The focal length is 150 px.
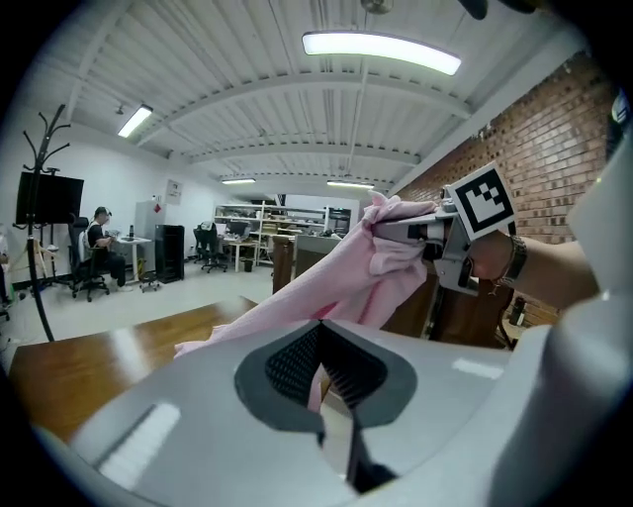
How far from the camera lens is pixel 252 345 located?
0.215ft

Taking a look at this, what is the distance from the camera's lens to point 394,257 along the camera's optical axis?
0.659ft

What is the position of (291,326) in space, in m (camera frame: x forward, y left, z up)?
(0.090, 0.019, -0.053)

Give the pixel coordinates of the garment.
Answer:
(341,272)

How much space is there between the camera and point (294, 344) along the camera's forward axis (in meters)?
0.07

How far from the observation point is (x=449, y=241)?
0.535ft

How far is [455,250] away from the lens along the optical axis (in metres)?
0.16

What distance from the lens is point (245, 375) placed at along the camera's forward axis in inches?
1.76

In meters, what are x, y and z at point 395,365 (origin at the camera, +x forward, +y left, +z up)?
(0.050, -0.032, -0.051)

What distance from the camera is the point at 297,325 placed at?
0.09 meters

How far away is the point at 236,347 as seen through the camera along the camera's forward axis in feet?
0.21

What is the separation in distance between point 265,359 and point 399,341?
0.223 feet
